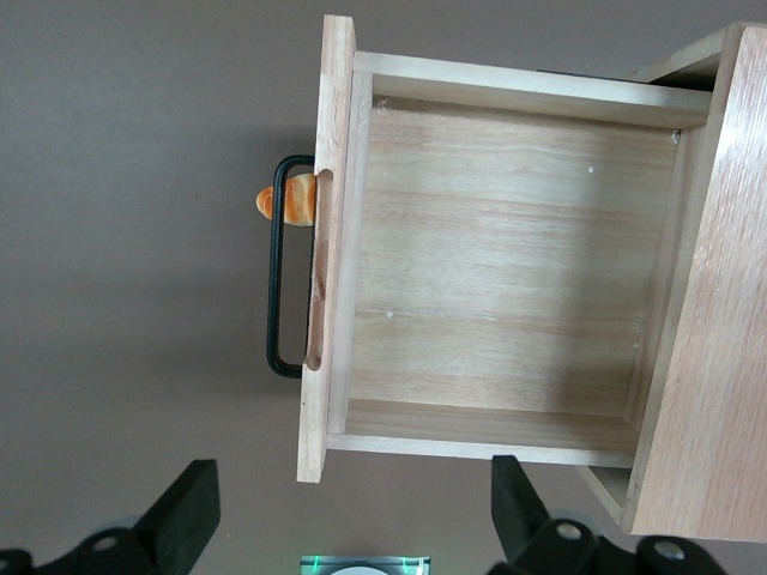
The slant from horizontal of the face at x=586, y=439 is 89 deg.
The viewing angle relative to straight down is 10 deg.
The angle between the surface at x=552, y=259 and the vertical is 89 deg.
